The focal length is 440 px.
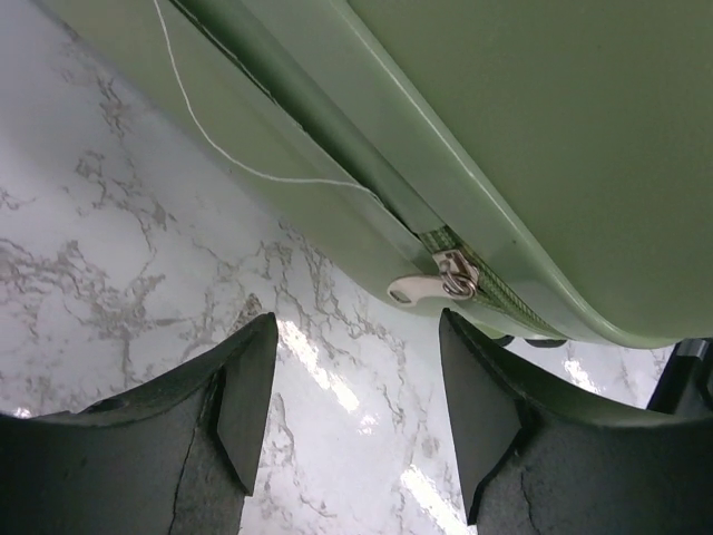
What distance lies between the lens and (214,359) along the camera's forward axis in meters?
0.102

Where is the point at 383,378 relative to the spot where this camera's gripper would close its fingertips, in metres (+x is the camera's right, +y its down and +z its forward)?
(0.013, 0.042, 0.092)

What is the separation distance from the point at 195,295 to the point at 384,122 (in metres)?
0.129

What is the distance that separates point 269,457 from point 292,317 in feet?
0.219

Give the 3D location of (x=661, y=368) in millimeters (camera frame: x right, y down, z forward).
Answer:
(278, 93, 403)

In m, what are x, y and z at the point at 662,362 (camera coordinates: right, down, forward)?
(0.280, 0.088, 0.404)

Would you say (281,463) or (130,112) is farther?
(281,463)

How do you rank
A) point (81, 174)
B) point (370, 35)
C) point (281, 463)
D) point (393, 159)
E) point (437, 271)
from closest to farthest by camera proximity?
1. point (370, 35)
2. point (393, 159)
3. point (437, 271)
4. point (81, 174)
5. point (281, 463)

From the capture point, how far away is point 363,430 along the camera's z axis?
0.233 metres

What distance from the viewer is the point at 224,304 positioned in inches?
7.85

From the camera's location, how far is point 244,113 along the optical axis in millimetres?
136

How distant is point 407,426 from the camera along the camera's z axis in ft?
0.812

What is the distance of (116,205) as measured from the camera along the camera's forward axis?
0.179 metres

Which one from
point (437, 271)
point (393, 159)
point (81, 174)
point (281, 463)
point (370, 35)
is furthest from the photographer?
point (281, 463)

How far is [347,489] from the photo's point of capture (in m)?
0.225

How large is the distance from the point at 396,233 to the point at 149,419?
0.095 m

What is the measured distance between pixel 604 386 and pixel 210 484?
0.356m

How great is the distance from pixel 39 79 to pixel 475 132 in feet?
0.567

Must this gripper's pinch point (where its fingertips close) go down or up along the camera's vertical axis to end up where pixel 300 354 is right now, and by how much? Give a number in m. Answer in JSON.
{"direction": "down", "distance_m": 0.024}

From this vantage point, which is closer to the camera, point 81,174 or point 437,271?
point 437,271

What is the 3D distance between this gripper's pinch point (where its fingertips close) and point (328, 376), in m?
0.085

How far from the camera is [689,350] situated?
1.461 feet

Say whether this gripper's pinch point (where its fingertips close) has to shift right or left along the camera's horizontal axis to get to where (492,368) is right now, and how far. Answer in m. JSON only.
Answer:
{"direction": "right", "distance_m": 0.030}

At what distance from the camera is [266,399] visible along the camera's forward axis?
0.130 m

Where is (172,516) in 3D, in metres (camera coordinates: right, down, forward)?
(-0.031, 0.041, 0.071)

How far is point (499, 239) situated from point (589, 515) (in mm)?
70
